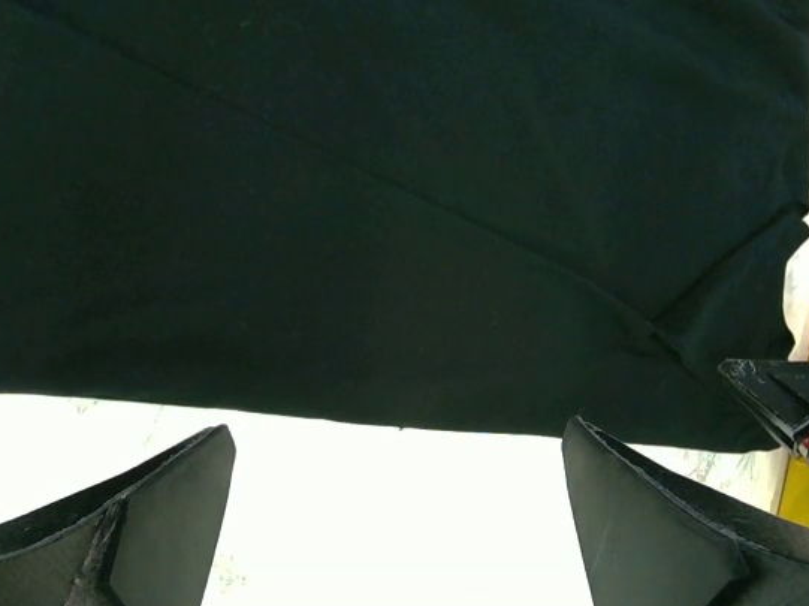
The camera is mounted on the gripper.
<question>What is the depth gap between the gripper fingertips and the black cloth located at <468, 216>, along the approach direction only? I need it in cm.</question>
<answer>20.8 cm.</answer>
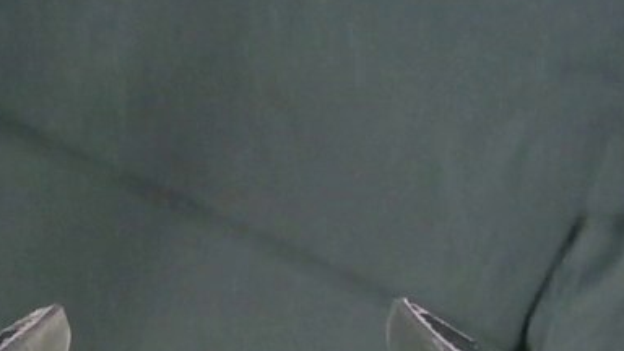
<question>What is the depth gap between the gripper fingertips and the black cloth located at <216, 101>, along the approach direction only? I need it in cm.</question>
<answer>14.6 cm.</answer>
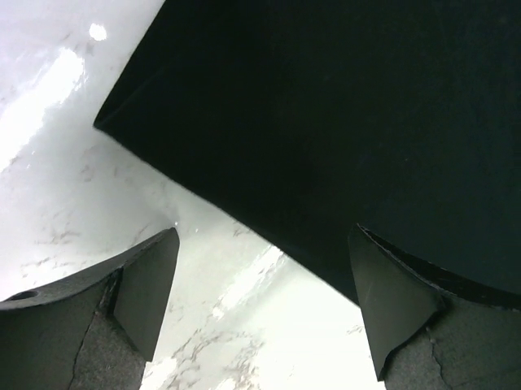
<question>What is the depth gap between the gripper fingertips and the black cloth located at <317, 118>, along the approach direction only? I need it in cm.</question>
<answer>4.7 cm.</answer>
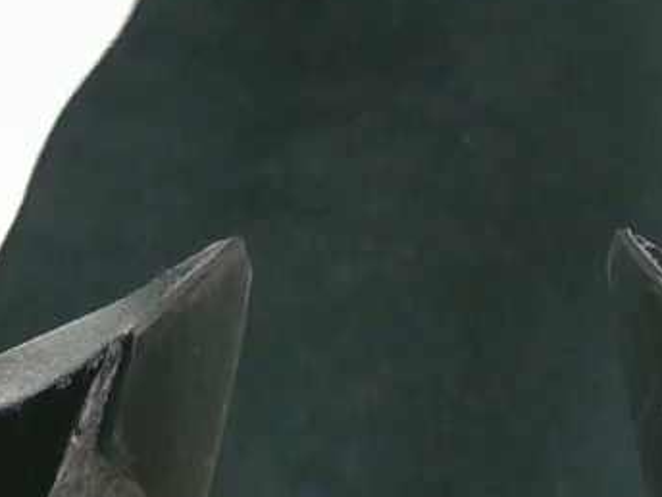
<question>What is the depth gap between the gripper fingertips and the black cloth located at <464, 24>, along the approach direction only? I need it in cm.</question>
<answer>10.0 cm.</answer>
